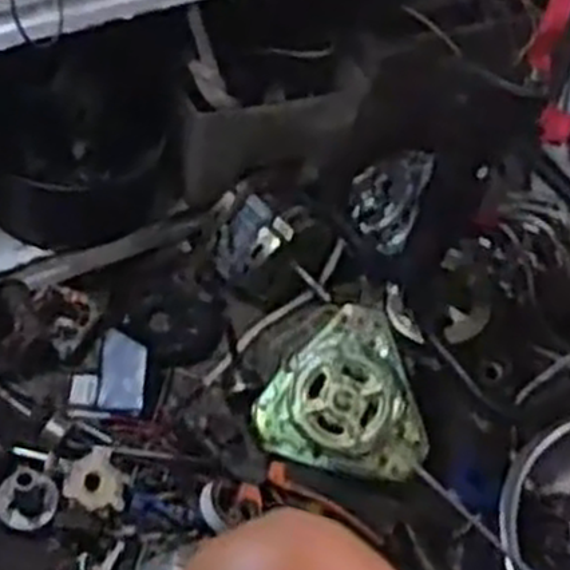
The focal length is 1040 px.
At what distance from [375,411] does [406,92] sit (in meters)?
0.396

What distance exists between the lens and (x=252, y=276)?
1.156 meters

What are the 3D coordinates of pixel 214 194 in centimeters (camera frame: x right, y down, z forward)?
(-8.1, -10.3, 117.4)

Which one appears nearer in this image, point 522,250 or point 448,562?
point 448,562

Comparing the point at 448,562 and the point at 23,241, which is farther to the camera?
the point at 23,241

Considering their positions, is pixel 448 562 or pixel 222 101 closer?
pixel 448 562

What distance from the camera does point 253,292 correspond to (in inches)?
45.99

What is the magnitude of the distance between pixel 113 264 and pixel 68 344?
12.4 centimetres

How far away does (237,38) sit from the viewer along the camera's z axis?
116.0 cm

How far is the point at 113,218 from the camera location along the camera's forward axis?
3.720 feet

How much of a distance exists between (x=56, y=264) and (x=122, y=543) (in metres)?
0.316

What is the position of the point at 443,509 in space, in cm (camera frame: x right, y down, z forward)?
(15.0, 21.4, 103.0)

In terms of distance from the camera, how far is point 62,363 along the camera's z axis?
3.609 feet

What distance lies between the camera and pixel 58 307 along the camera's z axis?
112.8 cm

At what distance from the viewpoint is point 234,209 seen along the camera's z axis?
44.93 inches

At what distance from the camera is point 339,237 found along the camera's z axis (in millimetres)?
1208

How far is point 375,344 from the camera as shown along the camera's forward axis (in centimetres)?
105.0

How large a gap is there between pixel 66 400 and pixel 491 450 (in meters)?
0.436

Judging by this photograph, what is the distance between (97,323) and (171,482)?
221 millimetres

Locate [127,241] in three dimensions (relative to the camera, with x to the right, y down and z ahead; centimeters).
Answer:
(-18.3, -5.1, 119.1)

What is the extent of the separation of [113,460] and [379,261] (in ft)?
1.252
